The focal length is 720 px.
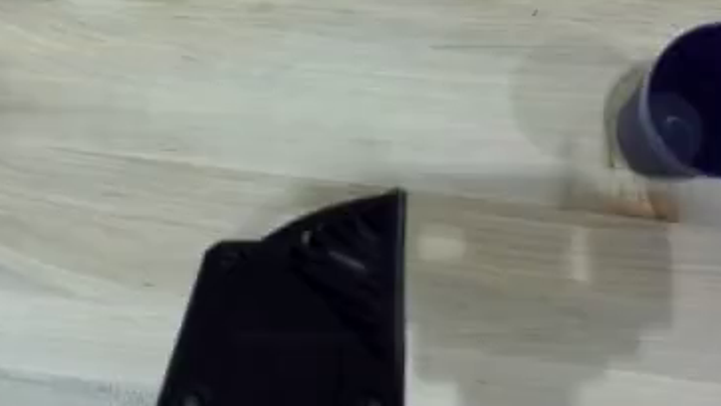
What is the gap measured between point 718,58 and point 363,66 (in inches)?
8.07

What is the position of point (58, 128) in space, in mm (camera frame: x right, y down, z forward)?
(-190, -48, 470)

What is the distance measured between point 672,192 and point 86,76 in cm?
37.3

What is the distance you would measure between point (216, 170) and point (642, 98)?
25.5cm

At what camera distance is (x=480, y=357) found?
0.43 metres

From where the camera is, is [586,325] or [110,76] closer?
[586,325]

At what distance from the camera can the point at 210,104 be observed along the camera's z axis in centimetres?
46.1

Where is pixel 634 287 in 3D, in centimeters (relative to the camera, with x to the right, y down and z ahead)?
(16.4, 5.1, 42.7)

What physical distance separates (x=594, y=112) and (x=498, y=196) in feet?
0.26

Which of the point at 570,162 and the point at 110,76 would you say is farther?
the point at 110,76

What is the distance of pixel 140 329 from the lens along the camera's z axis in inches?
17.91

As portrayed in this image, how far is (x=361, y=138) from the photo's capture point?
0.45 m

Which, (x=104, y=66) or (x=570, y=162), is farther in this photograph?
(x=104, y=66)

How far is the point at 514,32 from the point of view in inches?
17.55

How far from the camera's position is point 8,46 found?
1.566 ft

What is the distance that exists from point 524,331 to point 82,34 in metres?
0.34

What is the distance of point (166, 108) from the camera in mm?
464

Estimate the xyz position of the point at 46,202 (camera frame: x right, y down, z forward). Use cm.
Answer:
(-19.5, -0.1, 46.7)

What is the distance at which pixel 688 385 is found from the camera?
42.0 cm

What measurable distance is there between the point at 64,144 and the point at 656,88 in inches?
14.48

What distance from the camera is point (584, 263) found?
1.413ft
